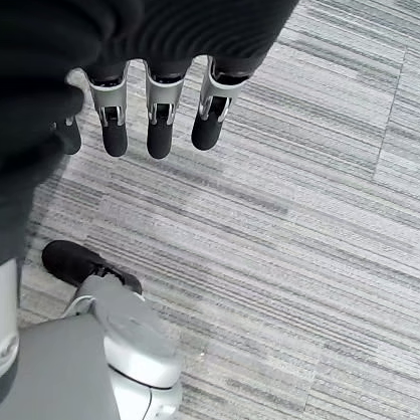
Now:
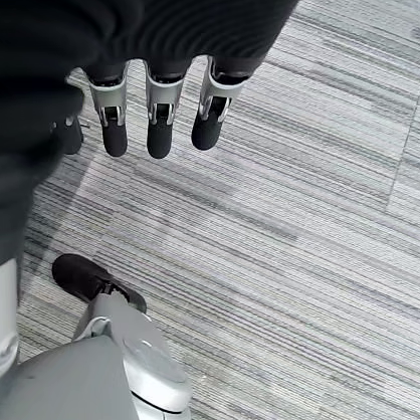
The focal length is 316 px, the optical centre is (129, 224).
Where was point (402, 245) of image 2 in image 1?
[389, 213]
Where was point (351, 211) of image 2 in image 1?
[339, 182]
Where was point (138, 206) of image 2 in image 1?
[127, 187]
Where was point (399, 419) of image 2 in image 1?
[391, 382]
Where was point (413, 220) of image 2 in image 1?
[399, 188]
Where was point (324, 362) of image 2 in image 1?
[317, 331]
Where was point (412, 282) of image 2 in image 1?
[399, 249]
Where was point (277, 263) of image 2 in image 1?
[269, 237]
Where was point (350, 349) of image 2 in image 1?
[342, 317]
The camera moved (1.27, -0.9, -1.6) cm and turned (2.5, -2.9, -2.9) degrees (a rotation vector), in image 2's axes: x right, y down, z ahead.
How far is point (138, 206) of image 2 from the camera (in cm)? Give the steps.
Same point in image 1: (127, 187)
Lens distortion: small
With the camera's turn undone = (127, 187) rotated by (-2.5, 2.9, 2.9) degrees = (144, 201)
Shift in x = 144 - 138 = 6 px, too small to triangulate
Depth ≈ 62.7 cm
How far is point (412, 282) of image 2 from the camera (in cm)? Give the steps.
Same point in image 1: (399, 249)
Lens distortion: small
With the camera's turn undone = (399, 249) rotated by (-2.5, 2.9, 2.9) degrees = (427, 279)
Shift in x = 427 - 412 = 15 px
Pixels from centre = 427 - 129 = 298 px
Depth = (focal length * move right - pixels from centre * move ahead) / shift = (316 * 1.27 - 298 * (-1.6)) / 15 = (401.32 - (-476.8)) / 15 = 878.12 / 15 = 58.5 cm
